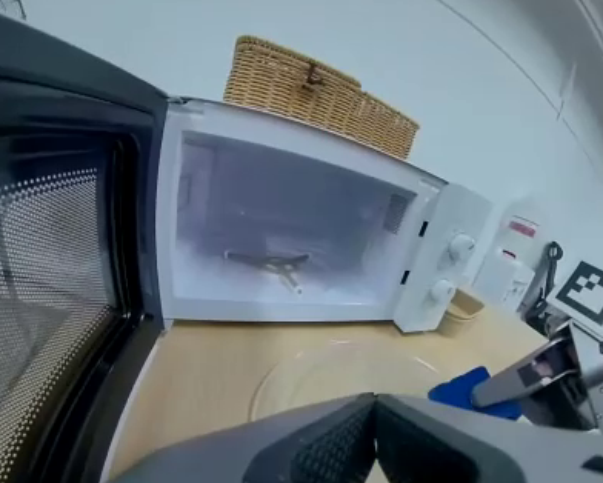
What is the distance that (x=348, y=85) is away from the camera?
304mm

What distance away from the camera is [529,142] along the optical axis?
1122mm

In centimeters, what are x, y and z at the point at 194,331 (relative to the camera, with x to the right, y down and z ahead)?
(-14.0, 10.8, 28.5)

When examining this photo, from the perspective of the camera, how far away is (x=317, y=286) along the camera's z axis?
37.7cm

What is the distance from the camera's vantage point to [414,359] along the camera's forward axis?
0.28 m

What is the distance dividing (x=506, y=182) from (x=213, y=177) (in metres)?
1.74

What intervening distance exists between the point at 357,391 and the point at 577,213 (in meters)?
2.97

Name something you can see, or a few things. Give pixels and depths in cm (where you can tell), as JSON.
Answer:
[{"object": "open microwave", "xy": [297, 237], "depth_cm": 55.5}, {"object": "tabletop", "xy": [196, 376], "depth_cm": 22.1}, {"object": "glass plate", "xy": [322, 371]}, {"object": "blue cloth", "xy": [463, 388], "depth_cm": 17.0}]

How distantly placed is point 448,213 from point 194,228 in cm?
42.1

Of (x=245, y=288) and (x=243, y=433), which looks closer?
(x=243, y=433)

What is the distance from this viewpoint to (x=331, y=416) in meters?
0.07

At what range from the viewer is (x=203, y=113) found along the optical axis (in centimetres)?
21.5

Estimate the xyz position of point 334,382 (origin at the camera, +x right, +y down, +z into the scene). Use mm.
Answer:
(30, 159, 233)

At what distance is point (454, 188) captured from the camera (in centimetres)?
27.3

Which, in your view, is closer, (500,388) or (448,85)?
(500,388)

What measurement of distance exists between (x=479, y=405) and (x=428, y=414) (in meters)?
0.17

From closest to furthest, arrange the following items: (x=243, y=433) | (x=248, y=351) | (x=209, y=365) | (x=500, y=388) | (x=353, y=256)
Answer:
1. (x=243, y=433)
2. (x=500, y=388)
3. (x=209, y=365)
4. (x=248, y=351)
5. (x=353, y=256)

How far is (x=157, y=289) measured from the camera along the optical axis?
0.805 feet
